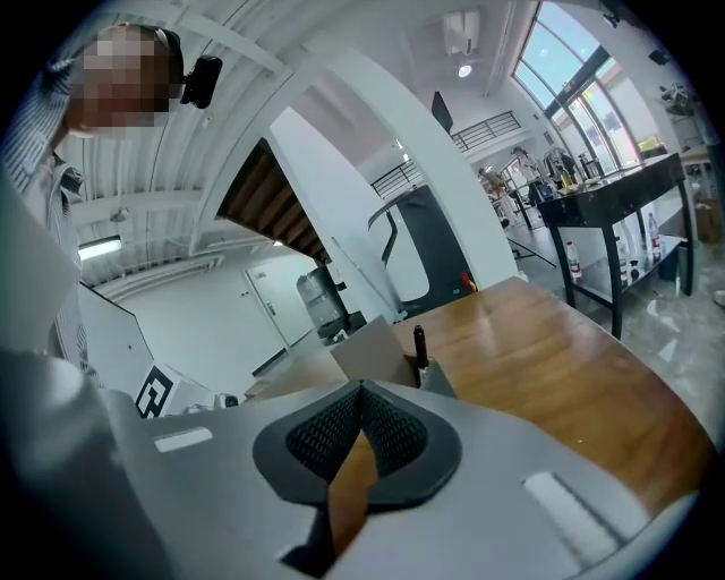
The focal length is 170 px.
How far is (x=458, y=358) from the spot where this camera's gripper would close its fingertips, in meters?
0.261

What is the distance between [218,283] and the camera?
2.648 m

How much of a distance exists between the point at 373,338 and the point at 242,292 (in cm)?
369.8

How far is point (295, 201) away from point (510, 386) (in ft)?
8.511

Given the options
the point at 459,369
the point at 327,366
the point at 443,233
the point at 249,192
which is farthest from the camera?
the point at 249,192

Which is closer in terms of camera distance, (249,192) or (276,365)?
(249,192)

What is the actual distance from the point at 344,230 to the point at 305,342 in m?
2.861

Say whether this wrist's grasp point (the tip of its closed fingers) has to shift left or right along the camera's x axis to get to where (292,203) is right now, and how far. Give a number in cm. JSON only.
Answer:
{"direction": "left", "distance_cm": 95.5}

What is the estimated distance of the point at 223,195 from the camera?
149.2 cm

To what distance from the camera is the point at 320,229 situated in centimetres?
121.7

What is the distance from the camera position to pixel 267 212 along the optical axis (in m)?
2.123

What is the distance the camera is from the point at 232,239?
2456 millimetres

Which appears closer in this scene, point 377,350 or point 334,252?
point 377,350

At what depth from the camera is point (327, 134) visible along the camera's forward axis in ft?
10.763

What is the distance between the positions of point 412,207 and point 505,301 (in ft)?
3.268

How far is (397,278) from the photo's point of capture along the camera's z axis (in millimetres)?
1393

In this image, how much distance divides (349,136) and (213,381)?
5.910m

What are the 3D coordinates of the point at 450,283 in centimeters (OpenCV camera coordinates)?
(63.6, -6.0, 117.2)

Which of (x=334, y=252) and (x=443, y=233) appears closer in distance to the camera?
(x=443, y=233)

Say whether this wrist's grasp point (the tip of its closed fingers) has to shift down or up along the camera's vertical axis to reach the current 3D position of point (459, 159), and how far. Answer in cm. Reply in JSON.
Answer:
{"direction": "up", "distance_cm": 65.3}

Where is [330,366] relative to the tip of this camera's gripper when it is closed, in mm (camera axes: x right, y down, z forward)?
(-101, 192, 424)

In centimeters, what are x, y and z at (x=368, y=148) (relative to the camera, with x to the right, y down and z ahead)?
(14.7, -380.6, 377.8)

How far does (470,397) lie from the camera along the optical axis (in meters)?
0.194

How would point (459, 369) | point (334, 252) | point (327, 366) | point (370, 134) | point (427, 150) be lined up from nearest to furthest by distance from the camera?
1. point (459, 369)
2. point (327, 366)
3. point (427, 150)
4. point (334, 252)
5. point (370, 134)

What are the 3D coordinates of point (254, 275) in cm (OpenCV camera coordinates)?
(-232.8, -34.6, 330.0)

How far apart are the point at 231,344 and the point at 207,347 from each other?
1.370 feet

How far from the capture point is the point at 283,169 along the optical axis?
1153mm
